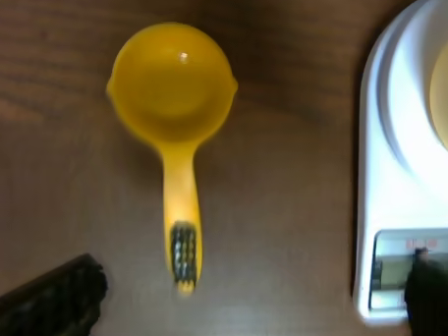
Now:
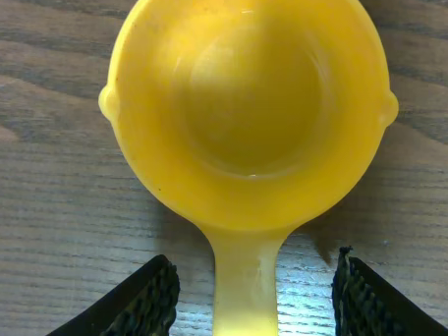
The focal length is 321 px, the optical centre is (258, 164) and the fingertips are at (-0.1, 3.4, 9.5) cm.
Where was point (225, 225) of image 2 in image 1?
[167, 141]
